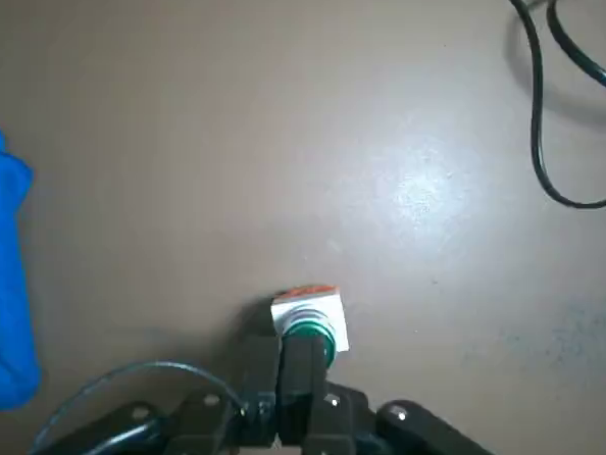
What depth would a depth sensor at the camera report for the spot at pixel x=376, y=336 in cm? A rough figure will do.
Answer:
25 cm.
Of the spot at pixel x=380, y=434 and the spot at pixel x=15, y=182, which is a longer way from the camera?
Answer:
The spot at pixel x=15, y=182.
Is the spot at pixel x=467, y=415 nearer than 10 cm to the camera or not?
Answer:
No.
Let me know the depth of the spot at pixel x=240, y=204. Give it in cm. A rough figure will do.
Answer:
25 cm.
Along the viewing direction, how far away is the spot at pixel x=523, y=39 in cm? A rough figure will do.
Answer:
24 cm.
Where along the depth axis is the spot at pixel x=450, y=403, counting from the camera in cm? A rough figure will do.
Answer:
25 cm.
